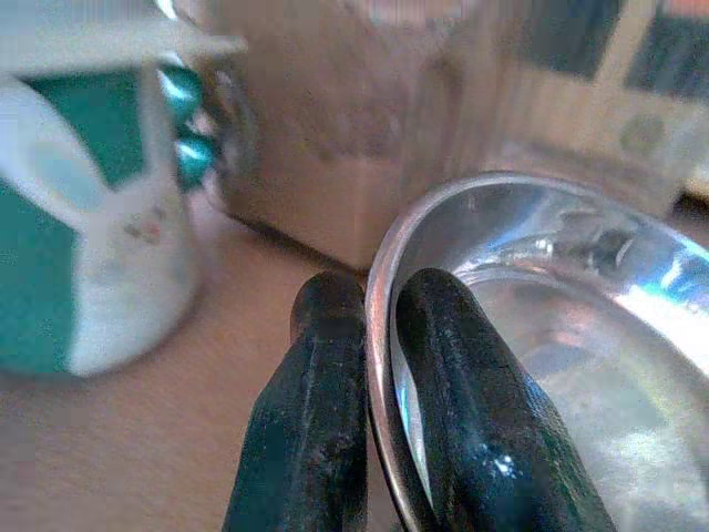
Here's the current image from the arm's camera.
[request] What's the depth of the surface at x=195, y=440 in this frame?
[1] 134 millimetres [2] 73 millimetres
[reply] 1
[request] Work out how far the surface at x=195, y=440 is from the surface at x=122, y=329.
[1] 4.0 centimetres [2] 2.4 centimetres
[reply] 1
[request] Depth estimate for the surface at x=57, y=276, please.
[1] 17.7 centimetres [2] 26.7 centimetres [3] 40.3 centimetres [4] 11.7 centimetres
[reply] 4
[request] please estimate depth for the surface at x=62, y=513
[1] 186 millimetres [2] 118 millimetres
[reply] 2
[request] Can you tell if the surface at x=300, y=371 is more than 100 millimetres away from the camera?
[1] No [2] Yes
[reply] 1
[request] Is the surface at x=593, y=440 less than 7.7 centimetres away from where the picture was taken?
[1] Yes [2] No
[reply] 2
